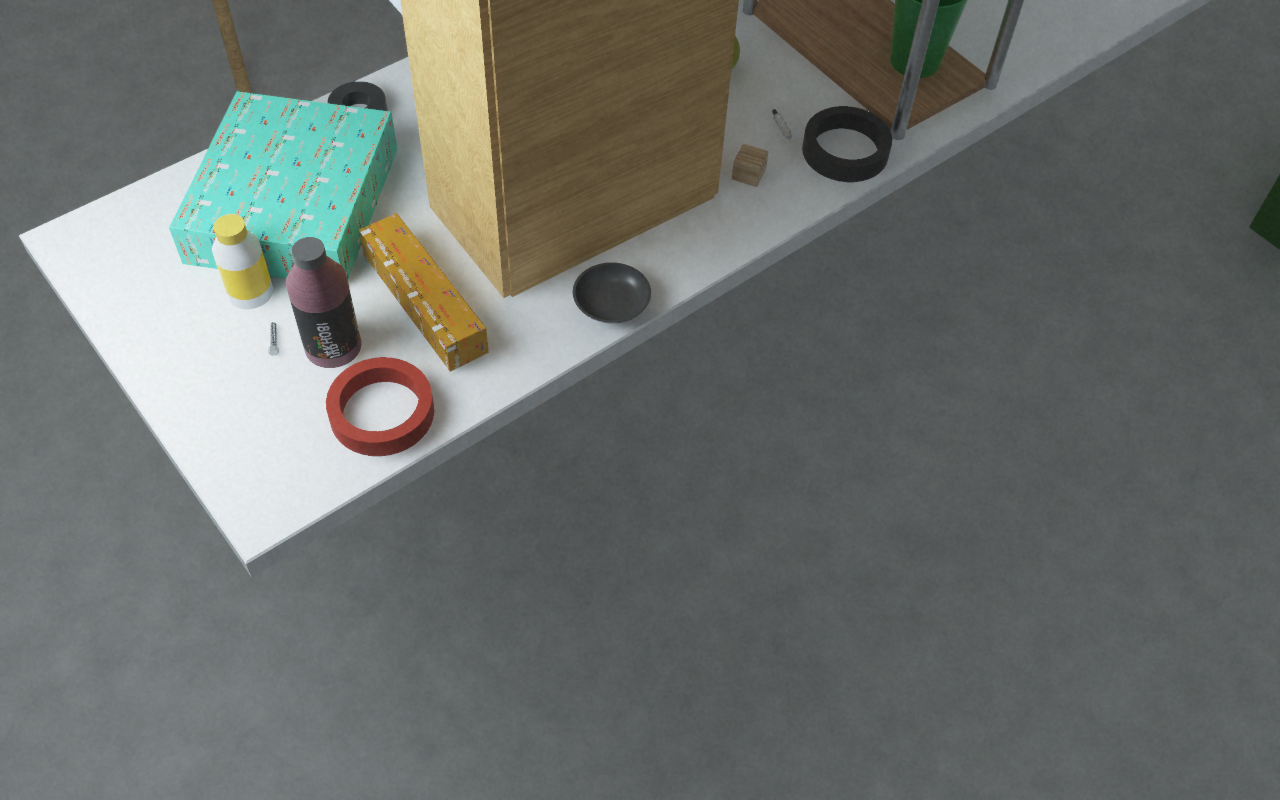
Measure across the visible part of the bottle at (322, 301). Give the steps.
Real size ≈ 5.6 cm
Opposite edges: (292, 309), (350, 295)
Apparent size = sqrt((350 - 292)^2 + (309 - 295)^2) = 60 px
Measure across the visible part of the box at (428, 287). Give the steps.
Real size ≈ 5.4 cm
Opposite edges: (402, 307), (444, 275)
Apparent size = sqrt((444 - 402)^2 + (307 - 275)^2) = 53 px
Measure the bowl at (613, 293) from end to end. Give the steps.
Real size ≈ 8.1 cm
Opposite edges: (573, 293), (650, 293)
Apparent size = 650 - 573 = 77 px
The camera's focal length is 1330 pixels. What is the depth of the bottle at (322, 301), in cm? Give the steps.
Distance = focal length * real size / apparent size = 1330 * 5.6 / 60 = 124.1 cm
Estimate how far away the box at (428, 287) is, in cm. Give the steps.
Distance = focal length * real size / apparent size = 1330 * 5.4 / 53 = 135.5 cm
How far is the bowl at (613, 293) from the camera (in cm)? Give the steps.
Distance = focal length * real size / apparent size = 1330 * 8.1 / 77 = 139.9 cm
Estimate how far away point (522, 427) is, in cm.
227.2
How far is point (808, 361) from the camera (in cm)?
237.3
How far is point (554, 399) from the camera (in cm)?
230.8
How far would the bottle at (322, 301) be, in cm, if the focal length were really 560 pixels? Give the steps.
Distance = focal length * real size / apparent size = 560 * 5.6 / 60 = 52.3 cm
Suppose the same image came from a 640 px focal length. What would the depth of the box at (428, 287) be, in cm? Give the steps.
Distance = focal length * real size / apparent size = 640 * 5.4 / 53 = 65.2 cm
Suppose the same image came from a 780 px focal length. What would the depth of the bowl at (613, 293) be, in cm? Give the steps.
Distance = focal length * real size / apparent size = 780 * 8.1 / 77 = 82.1 cm
